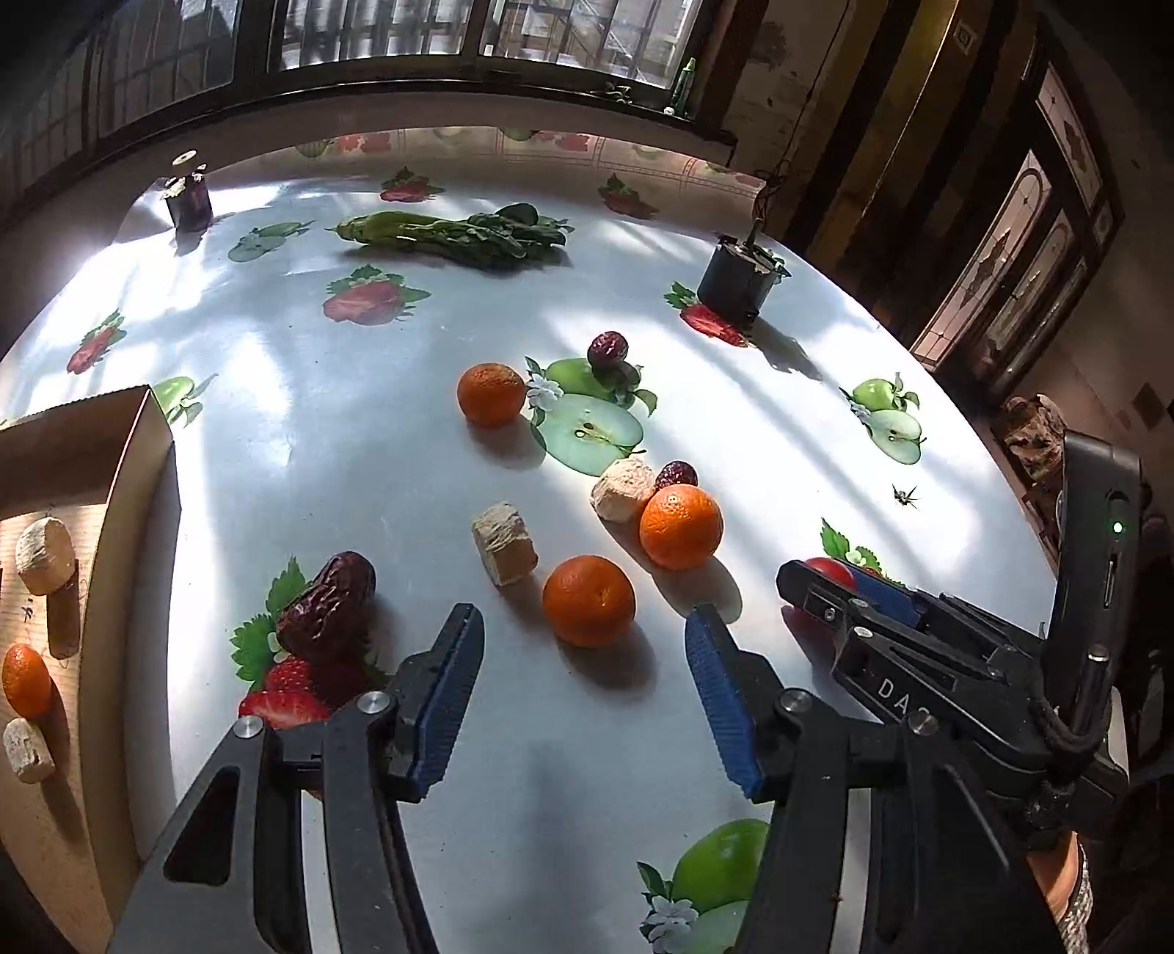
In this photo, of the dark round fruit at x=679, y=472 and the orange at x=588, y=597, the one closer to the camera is the orange.
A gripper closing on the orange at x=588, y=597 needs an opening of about 3.2 centimetres.
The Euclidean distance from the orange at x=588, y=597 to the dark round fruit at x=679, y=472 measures 8.3 centimetres.
